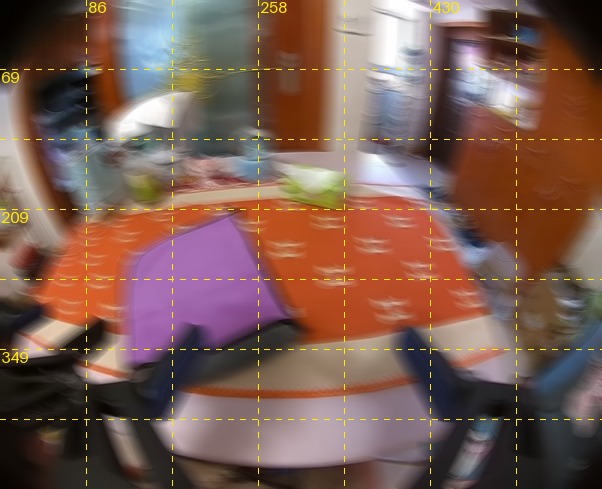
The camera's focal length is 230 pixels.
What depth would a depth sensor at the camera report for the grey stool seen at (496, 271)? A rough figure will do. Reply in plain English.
It's about 33 inches away.
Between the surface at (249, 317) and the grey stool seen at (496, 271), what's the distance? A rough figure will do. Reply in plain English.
Approximately 46 inches.
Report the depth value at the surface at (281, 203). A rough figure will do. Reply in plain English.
Close to 22 inches.
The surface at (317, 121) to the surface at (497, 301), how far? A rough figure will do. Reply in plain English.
Looks like 49 inches.
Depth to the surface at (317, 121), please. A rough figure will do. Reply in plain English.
About 28 inches.
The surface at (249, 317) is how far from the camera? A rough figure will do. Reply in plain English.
Roughly 13 inches from the viewpoint.
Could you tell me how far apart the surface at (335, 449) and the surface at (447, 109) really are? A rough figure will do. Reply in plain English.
136 inches or so.
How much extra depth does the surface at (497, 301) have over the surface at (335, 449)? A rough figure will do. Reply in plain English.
The surface at (497, 301) is 27 inches farther back.
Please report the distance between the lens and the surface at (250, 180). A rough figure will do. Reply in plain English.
About 24 inches.
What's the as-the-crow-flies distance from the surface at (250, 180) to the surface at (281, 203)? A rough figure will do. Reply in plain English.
Just about 6 inches.
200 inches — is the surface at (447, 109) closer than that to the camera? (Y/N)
Y
